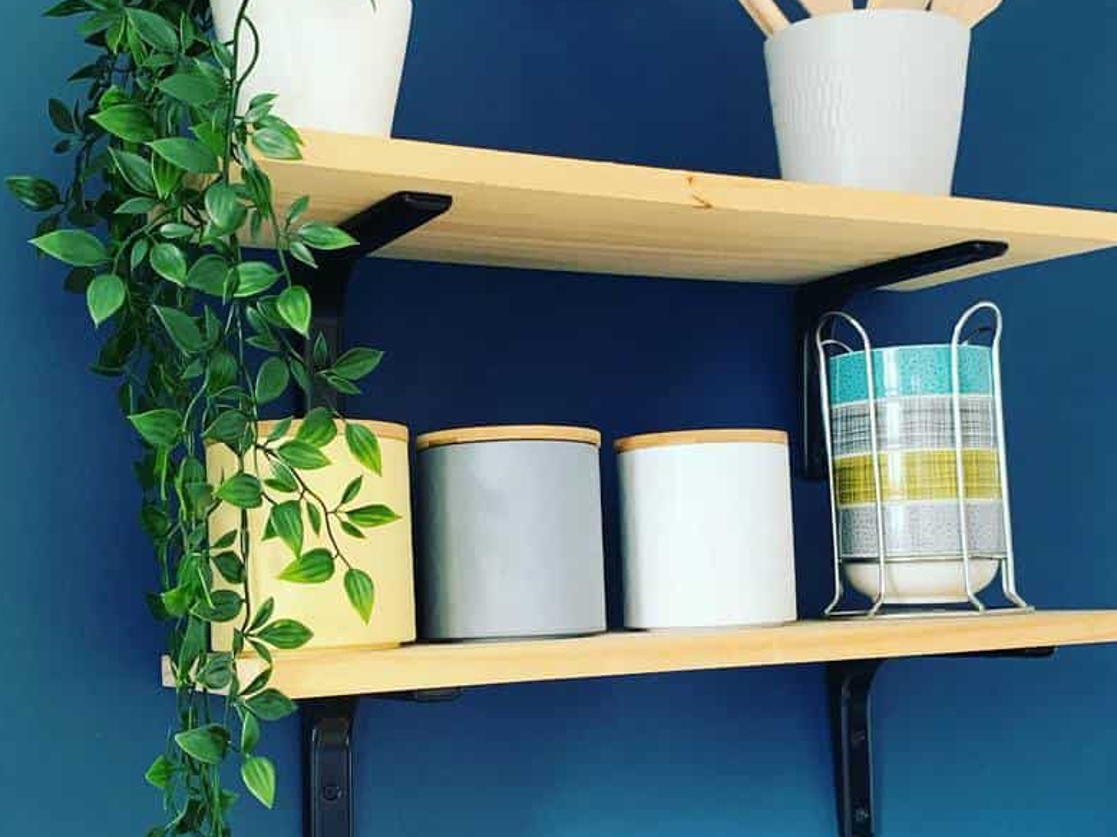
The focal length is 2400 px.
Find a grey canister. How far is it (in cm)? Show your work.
Location: (511, 532)
Edges: (509, 426), (512, 638)
Span in the image = √((512 − 509)² + (638 − 426)²) = 212 px
Real span ≈ 11.2 cm
Distance from the camera = focal length × real span / span in the image = 2400 × 11.2 / 212 = 126.8 cm
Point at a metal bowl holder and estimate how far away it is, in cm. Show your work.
Location: (885, 561)
Edges: (858, 320), (941, 614)
Span in the image = √((941 − 858)² + (614 − 320)²) = 305 px
Real span ≈ 19.0 cm
Distance from the camera = focal length × real span / span in the image = 2400 × 19.0 / 305 = 149.5 cm
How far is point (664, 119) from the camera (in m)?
1.51
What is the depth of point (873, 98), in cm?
136.2
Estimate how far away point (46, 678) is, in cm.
128.7
